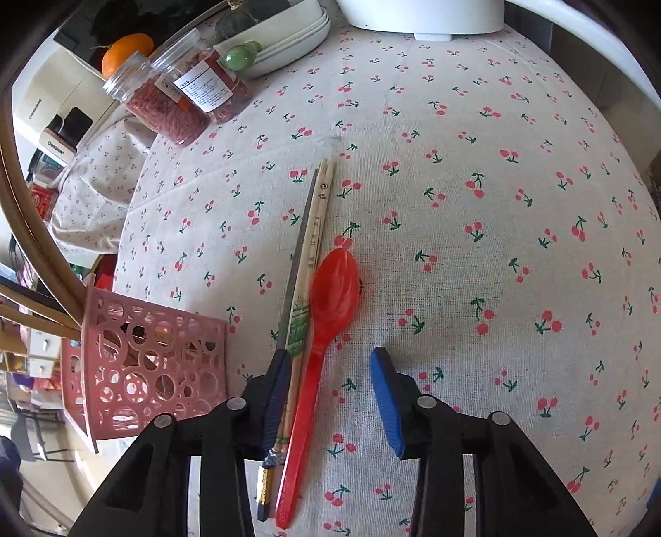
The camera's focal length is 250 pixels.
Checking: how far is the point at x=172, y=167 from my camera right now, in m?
0.238 m

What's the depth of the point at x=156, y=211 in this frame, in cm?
22.8 cm

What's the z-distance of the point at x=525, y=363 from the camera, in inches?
3.9 in

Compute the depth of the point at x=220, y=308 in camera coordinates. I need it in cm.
16.7 cm

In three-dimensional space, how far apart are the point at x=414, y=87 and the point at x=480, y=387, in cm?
22.2 cm

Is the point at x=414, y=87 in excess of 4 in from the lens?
Yes

